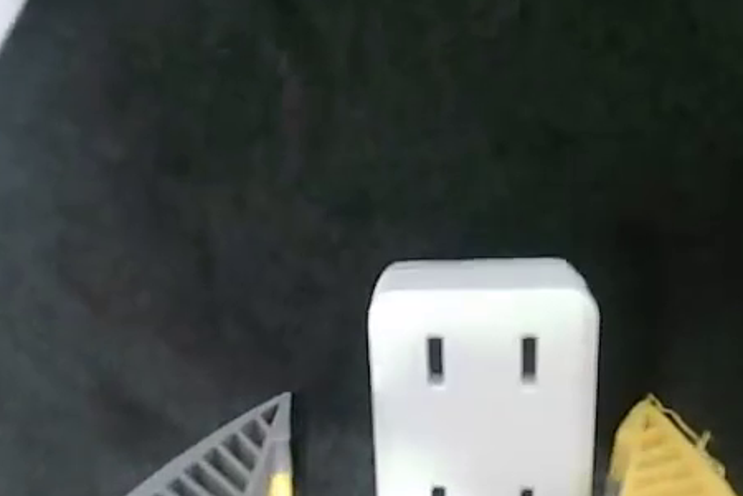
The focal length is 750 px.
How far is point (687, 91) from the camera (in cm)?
10.3
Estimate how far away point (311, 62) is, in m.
0.112
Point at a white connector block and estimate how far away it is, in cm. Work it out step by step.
Pixel: (481, 344)
Opposite edges: (375, 443), (593, 443)
Apparent size = 593 - 375 = 218 px
Real size ≈ 3.1 cm
Distance from the camera = focal length · real size / apparent size = 750 · 3.1 / 218 = 10.7 cm
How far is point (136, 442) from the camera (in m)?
0.137
